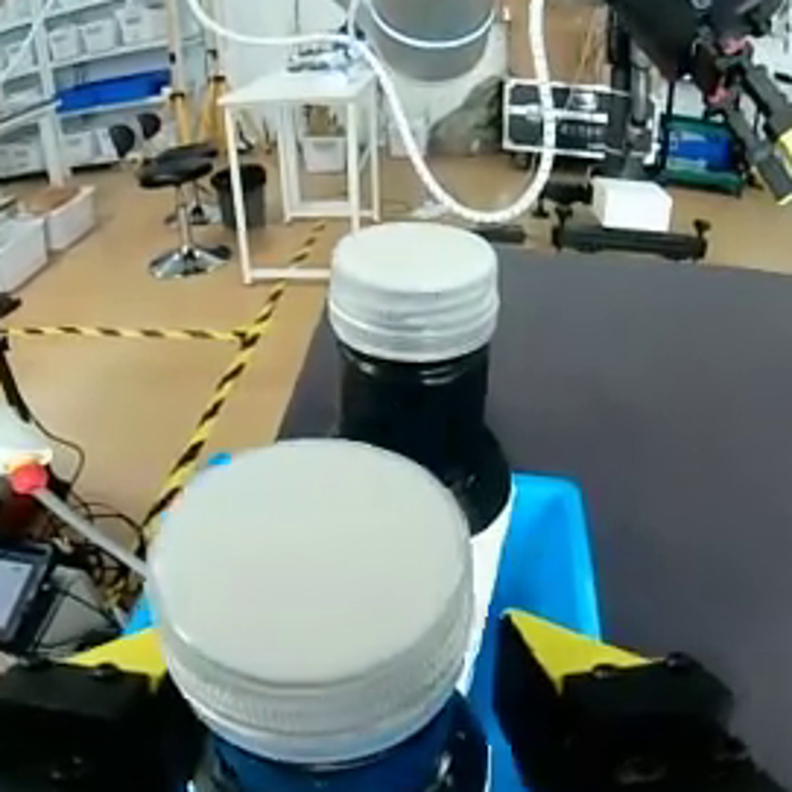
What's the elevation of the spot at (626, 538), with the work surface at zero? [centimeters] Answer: About 0 cm.
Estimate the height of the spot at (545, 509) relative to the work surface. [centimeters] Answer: About 7 cm.
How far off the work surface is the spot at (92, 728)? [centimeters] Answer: About 19 cm.
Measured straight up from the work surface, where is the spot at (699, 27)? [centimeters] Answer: About 27 cm.
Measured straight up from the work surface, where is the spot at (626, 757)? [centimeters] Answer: About 18 cm.
